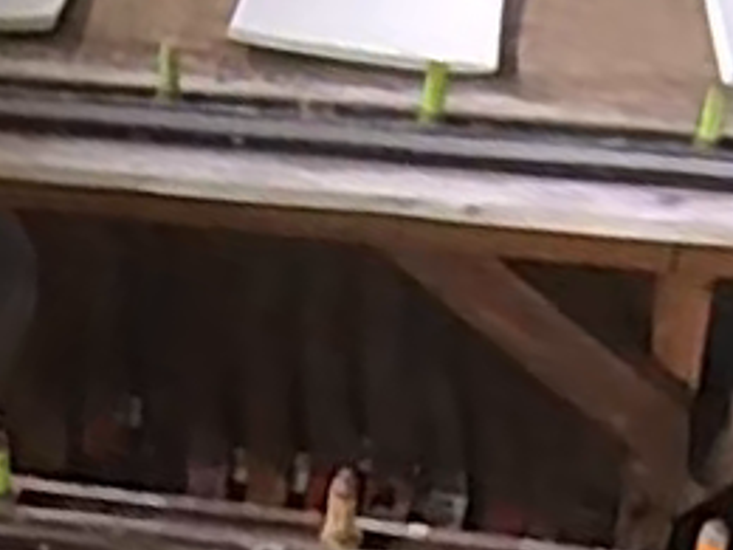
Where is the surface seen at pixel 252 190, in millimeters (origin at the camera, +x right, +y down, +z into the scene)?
(-77, -57, 1127)

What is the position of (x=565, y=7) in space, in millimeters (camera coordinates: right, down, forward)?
(151, -205, 1297)

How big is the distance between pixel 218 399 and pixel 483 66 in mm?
435

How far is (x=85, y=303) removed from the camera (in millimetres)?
1545

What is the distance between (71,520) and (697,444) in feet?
1.899

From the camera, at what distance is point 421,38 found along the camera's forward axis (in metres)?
1.250

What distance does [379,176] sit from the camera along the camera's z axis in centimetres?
114.1

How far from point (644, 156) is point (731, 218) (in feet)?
0.224

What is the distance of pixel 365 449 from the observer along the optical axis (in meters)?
1.433

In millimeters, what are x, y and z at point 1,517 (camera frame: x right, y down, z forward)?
(-191, 127, 875)

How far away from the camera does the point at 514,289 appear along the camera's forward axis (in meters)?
1.210

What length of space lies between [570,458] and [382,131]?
485mm

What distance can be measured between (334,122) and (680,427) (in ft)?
1.213

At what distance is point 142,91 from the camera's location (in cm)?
116.6

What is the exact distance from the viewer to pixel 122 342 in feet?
4.870

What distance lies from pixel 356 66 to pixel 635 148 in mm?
213

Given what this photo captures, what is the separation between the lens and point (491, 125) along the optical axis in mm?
1147

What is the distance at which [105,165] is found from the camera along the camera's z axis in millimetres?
1113
